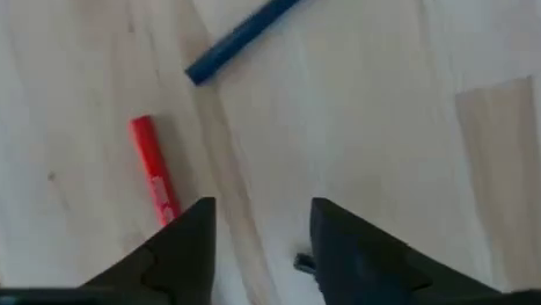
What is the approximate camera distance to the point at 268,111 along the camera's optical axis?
0.443ft

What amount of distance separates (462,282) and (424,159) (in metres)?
0.083

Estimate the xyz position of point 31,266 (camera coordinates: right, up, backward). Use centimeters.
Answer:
(-8.8, -4.2, -13.0)

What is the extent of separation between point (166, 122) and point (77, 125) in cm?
3.2

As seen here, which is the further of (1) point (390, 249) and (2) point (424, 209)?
(2) point (424, 209)

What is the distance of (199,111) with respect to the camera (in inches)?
5.21

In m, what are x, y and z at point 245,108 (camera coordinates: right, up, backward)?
(-0.009, 0.016, -0.134)

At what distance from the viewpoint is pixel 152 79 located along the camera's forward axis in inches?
5.11

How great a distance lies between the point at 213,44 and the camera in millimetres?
131

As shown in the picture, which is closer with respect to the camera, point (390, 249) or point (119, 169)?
point (390, 249)

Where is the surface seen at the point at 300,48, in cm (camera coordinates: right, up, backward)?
(1.0, 3.7, -13.5)

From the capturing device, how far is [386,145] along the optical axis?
0.462 ft

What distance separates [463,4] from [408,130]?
0.049 meters

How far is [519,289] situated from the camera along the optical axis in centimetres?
15.0

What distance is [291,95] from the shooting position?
0.445 feet

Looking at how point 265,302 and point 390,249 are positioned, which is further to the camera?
point 265,302

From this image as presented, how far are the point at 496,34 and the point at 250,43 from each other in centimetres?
8.9

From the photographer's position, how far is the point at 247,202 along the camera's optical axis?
137 millimetres

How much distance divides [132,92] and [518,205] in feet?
0.485

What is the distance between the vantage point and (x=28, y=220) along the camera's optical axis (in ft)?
0.421

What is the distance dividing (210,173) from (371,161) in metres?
0.059
